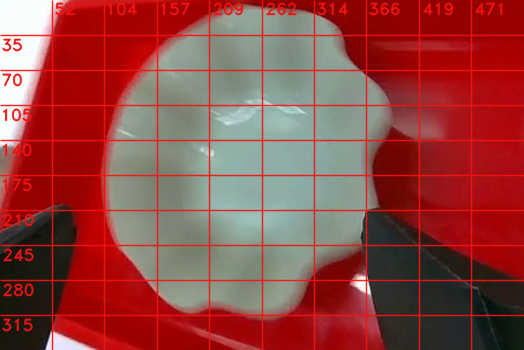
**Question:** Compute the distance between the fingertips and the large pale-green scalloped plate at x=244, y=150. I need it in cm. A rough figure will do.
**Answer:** approx. 25 centimeters

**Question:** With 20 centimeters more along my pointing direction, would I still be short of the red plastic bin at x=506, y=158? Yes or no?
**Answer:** no

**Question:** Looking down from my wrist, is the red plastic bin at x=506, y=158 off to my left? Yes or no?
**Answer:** no

